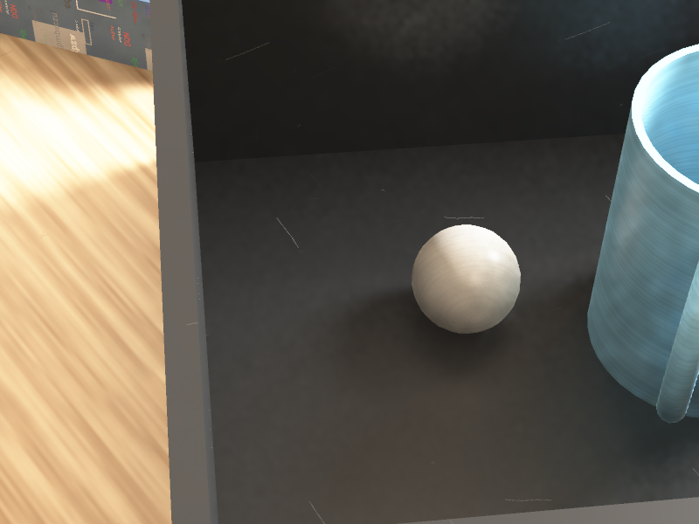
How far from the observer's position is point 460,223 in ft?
1.972

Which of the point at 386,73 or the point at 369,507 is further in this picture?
the point at 386,73

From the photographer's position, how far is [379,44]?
586 mm

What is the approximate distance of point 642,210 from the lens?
1.611 ft

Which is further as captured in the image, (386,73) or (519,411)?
(386,73)

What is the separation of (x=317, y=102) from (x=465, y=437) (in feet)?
0.509

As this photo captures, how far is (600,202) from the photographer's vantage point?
610 millimetres

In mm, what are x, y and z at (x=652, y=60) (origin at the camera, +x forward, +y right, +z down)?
(609, 122, -81)

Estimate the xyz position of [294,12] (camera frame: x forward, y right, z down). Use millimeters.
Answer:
(570, -21, -94)

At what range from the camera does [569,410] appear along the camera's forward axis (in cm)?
54.0

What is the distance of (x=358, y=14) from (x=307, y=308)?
4.47 inches

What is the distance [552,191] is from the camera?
61.4 centimetres

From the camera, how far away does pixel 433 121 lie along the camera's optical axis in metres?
0.620

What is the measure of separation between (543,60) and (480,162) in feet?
0.166

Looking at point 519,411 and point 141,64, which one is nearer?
point 519,411

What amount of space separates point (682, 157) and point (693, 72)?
0.042 m

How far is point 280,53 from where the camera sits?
584 millimetres
